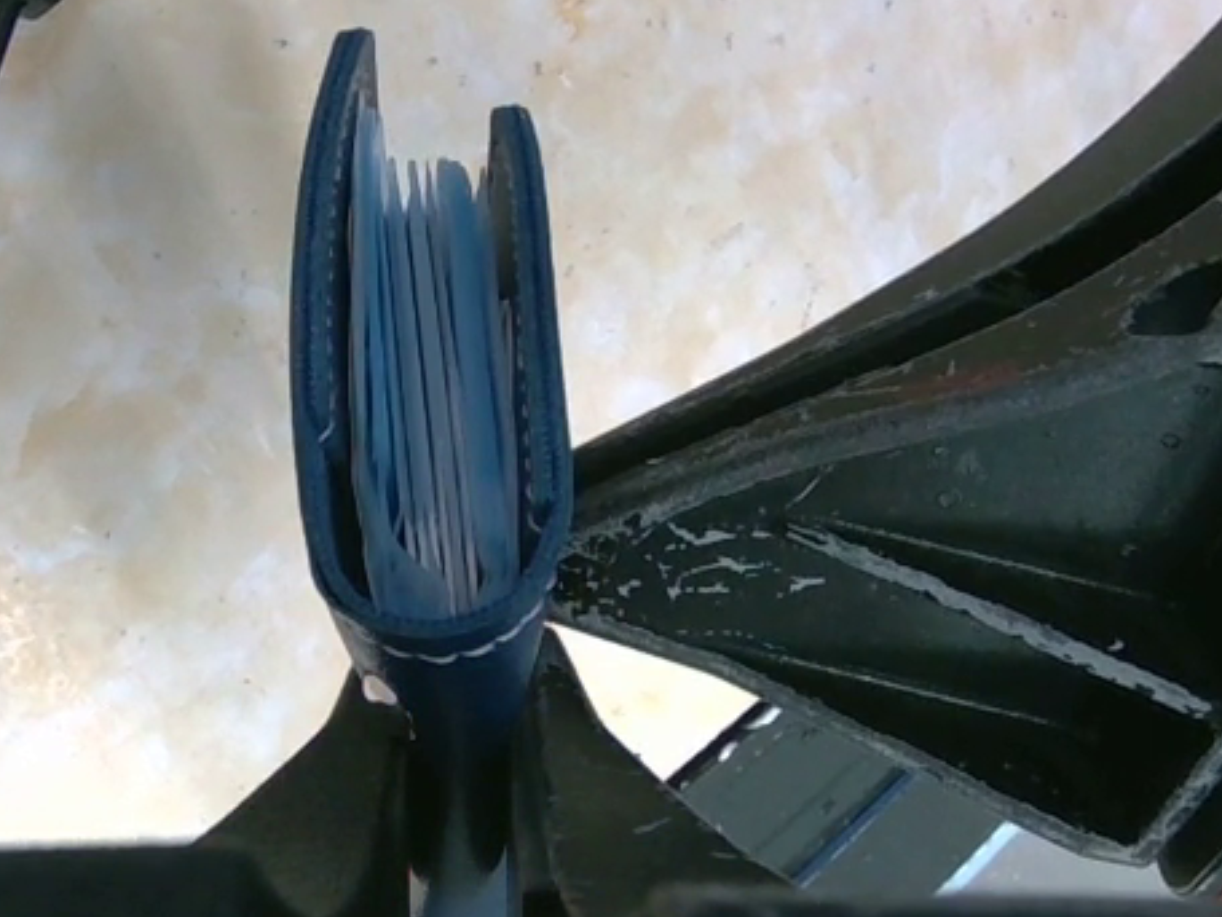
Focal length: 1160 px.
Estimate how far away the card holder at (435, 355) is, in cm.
9.6
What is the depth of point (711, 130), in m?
0.303
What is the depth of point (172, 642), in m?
0.255
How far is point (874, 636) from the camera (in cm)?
14.0
